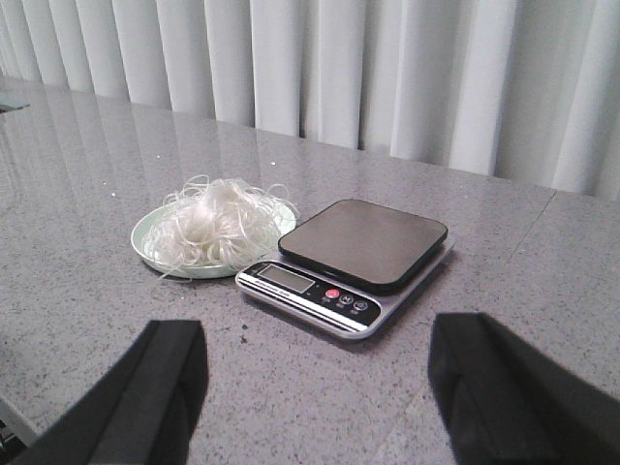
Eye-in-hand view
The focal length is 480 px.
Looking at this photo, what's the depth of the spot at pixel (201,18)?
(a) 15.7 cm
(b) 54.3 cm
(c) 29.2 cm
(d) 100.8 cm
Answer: d
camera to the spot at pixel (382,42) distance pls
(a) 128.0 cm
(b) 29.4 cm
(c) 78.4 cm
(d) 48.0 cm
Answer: c
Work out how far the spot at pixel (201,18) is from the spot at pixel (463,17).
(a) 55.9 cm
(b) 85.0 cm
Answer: a
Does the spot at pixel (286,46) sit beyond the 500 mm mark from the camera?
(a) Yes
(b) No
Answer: a
